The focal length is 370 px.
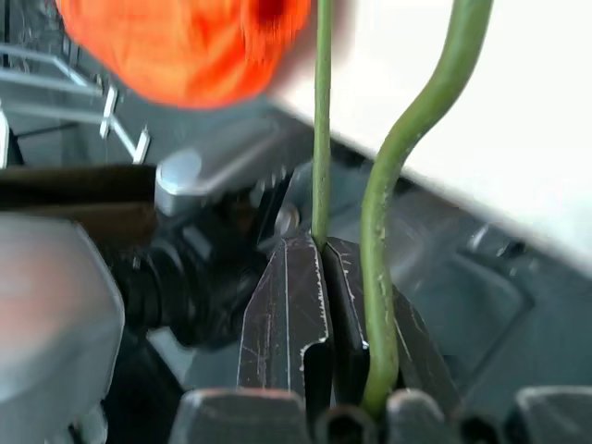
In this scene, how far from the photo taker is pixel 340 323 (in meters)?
0.06

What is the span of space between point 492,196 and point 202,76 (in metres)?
0.16

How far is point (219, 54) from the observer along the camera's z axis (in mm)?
187

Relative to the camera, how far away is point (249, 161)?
1.466 feet

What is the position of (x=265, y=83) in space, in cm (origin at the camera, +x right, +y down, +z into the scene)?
(-1.4, -7.7, 20.2)

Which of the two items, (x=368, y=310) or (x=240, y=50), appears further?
(x=240, y=50)

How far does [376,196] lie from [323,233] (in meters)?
0.03

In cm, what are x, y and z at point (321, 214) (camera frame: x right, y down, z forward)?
(0.7, -0.2, 9.0)

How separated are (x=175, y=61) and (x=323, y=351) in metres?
0.20

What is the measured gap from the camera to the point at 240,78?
19.2cm

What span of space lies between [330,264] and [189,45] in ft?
0.56

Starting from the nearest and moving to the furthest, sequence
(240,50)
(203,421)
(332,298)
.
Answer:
(203,421), (332,298), (240,50)

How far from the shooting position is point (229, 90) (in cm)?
19.8

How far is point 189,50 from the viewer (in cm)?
19.6

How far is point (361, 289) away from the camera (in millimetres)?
65

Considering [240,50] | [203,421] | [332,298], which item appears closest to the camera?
[203,421]

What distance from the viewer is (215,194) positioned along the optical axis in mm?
424

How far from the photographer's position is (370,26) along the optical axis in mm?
164

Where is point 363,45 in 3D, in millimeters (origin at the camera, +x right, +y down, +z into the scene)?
(33, -81, 167)

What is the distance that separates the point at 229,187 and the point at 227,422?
40.0cm

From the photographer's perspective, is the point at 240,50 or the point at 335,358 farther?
the point at 240,50

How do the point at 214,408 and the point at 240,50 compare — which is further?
the point at 240,50
